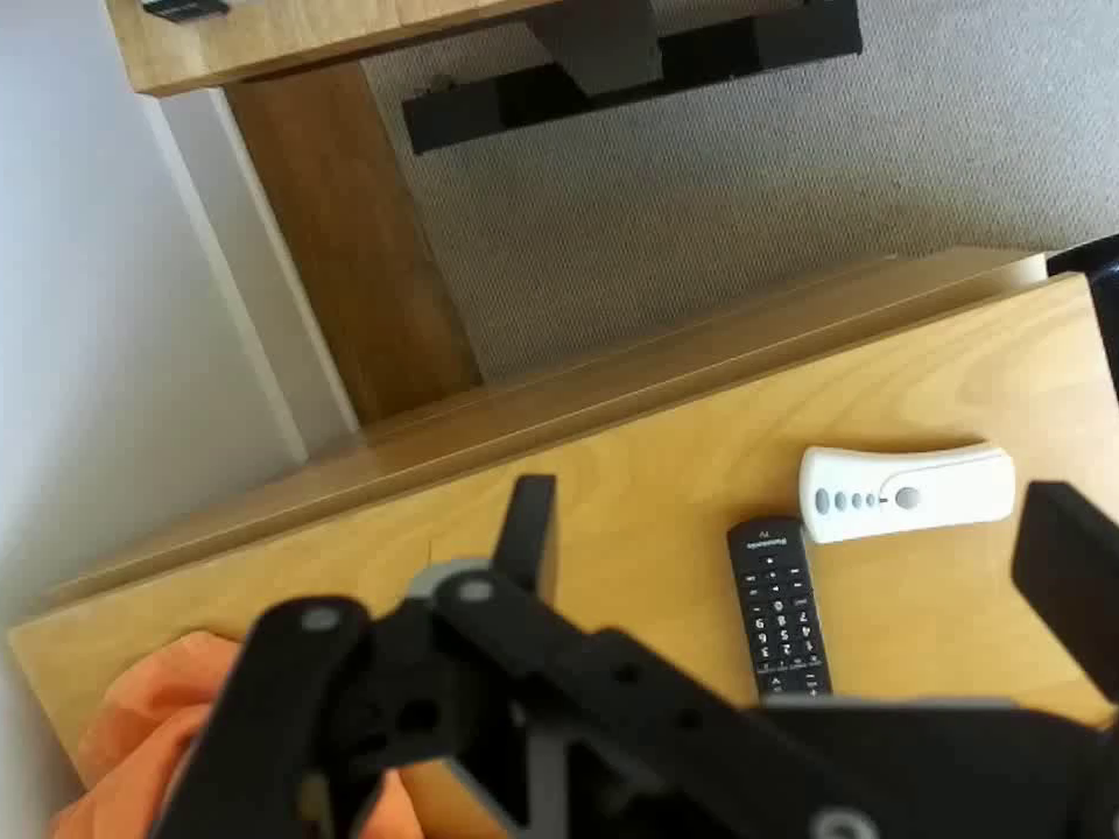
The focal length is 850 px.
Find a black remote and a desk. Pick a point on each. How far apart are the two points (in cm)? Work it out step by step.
Black remote: pixel (780, 613), depth ≈ 56.0 cm
Desk: pixel (641, 537), depth ≈ 58.6 cm
Gap in the image plane ≈ 10.1 cm
Depth gap = 58.6 - 56.0 = 2.6 cm
Distance = √(gap in the image plane² + depth gap²) = √(10.1² + 2.6²) = 10.4 cm
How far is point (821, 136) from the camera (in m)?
1.255
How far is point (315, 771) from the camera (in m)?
0.085
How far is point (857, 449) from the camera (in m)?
0.558
